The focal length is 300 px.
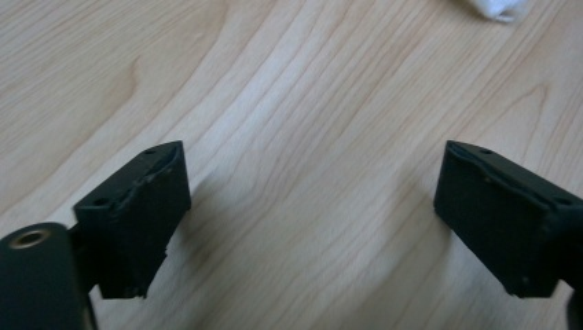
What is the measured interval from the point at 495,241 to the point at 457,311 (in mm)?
32

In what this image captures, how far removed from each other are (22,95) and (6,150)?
0.024 m

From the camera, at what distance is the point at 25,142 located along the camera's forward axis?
108mm

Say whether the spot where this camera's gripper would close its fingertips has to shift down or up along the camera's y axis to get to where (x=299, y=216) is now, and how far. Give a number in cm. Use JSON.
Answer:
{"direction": "down", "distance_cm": 2.1}

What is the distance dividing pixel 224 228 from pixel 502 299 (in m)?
0.088

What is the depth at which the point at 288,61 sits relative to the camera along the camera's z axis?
122 millimetres

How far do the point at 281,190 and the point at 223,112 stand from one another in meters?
0.038

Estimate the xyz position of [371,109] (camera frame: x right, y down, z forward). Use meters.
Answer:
(0.031, -0.021, 0.114)

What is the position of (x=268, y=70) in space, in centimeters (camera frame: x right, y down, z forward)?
(-0.9, -3.8, 12.1)

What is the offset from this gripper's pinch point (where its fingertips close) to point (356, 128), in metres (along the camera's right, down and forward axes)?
(0.019, -0.009, 0.003)

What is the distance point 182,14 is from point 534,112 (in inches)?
5.94

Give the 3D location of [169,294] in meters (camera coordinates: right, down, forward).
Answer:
(-0.037, 0.039, 0.089)

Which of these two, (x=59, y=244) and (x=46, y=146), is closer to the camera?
(x=59, y=244)

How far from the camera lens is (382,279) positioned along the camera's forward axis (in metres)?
0.091

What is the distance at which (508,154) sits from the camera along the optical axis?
0.107 meters

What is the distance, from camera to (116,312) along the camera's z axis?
0.084 m

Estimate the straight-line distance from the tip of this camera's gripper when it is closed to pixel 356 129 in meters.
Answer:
0.021

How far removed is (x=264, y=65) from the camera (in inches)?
4.78

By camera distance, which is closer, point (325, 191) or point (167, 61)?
point (325, 191)

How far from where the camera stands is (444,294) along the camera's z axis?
0.089 m

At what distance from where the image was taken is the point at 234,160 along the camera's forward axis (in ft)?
0.346

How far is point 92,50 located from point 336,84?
103 mm

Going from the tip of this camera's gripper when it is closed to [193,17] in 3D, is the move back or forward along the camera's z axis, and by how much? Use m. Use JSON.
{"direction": "forward", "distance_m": 0.024}

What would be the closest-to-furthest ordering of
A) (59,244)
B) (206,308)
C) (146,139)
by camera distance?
(59,244)
(206,308)
(146,139)

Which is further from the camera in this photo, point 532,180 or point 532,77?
point 532,77

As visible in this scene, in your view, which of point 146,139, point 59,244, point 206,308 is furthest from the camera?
point 146,139

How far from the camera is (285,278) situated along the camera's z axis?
0.091 m
